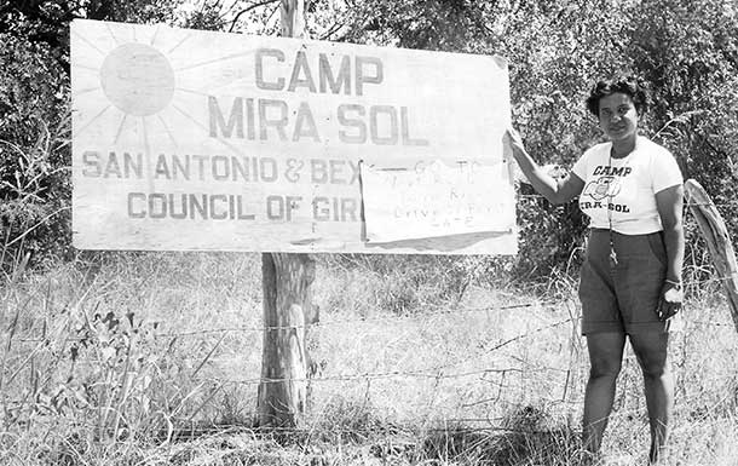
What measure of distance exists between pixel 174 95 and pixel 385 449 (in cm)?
171

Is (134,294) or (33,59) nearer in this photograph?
(134,294)

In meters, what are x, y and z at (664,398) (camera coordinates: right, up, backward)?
(1.18, -0.66, -3.41)

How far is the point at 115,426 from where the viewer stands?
307cm

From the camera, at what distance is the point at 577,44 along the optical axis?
956cm

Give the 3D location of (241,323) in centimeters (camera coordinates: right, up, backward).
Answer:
(-91, -65, -613)

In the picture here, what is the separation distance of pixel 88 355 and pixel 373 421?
129cm

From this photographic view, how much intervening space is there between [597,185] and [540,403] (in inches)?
47.0

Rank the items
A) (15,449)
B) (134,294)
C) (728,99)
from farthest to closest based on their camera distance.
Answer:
(728,99) → (134,294) → (15,449)

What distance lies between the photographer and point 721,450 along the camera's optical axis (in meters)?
3.71

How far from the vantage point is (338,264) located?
8.32 metres

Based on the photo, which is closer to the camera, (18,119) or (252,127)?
(252,127)

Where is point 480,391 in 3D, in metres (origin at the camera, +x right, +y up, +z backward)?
(0.59, -0.84, -4.54)

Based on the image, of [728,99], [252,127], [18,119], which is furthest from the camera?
[728,99]

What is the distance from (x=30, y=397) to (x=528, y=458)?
2.03m

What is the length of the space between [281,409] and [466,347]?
214 centimetres

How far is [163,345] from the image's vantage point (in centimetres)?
457

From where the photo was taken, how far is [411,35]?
926 centimetres

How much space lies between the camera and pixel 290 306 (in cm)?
380

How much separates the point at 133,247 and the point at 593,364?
1.91 metres

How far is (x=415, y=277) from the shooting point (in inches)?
320

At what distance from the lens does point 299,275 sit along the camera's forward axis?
12.5 ft

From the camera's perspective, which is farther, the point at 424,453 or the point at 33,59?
the point at 33,59
